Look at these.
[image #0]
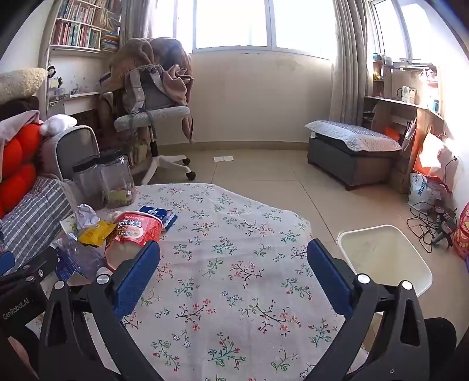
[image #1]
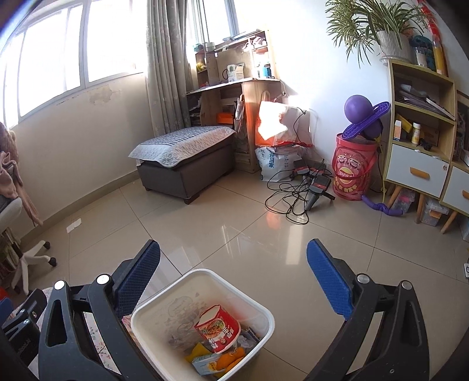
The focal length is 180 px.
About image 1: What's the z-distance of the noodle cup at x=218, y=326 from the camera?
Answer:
32 centimeters
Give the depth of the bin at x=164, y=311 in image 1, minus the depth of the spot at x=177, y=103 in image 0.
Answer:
-68 centimeters
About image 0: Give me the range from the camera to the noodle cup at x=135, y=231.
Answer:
26 centimeters
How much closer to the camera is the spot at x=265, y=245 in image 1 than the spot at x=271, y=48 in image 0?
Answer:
60 centimeters
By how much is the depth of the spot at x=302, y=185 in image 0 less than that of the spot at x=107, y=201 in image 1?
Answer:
17 centimeters
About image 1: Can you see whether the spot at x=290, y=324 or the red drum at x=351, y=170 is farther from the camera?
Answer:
The red drum at x=351, y=170
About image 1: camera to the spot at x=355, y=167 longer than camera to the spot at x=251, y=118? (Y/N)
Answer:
N
